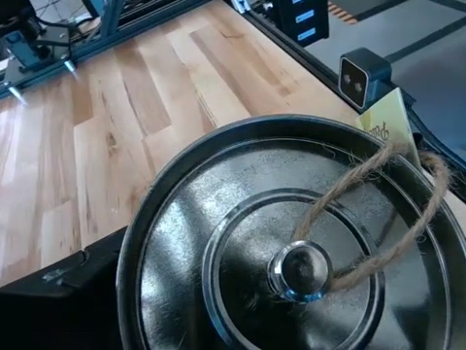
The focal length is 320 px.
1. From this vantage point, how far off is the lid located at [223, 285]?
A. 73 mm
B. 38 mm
A. 73 mm
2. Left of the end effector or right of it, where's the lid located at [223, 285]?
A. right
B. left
B. left
